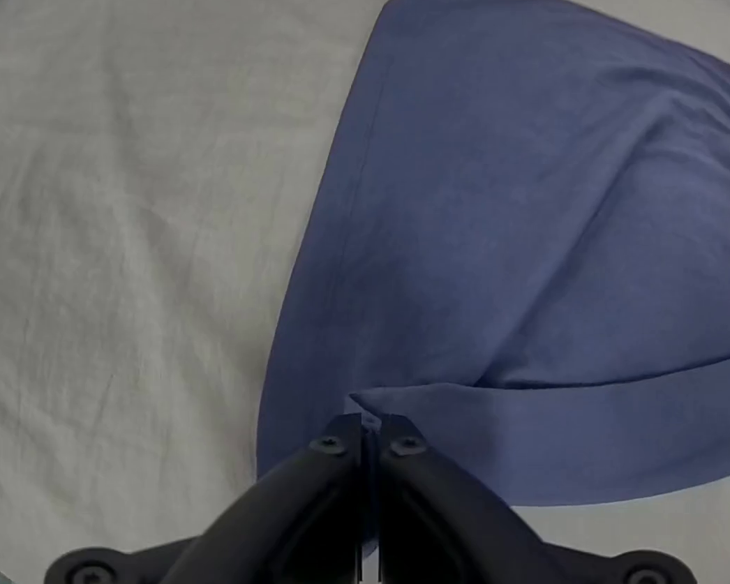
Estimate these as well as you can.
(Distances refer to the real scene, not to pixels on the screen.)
A straight line from the spot at (503, 360) to the spot at (48, 137) would be 31.6 cm long.
The distance of the spot at (84, 504) from the spot at (148, 110) is about 23.0 cm.
The spot at (601, 371) and the spot at (304, 312) sit about 13.6 cm from each other.
As for the spot at (84, 504) and the spot at (48, 137), the farther away is the spot at (48, 137).
In camera coordinates, the spot at (503, 360) has a depth of 16.0 cm.
Depth comparison of the spot at (512, 489) and the spot at (148, 110): the farther is the spot at (148, 110).
The camera is separated from the spot at (601, 371) by 16.0 cm.
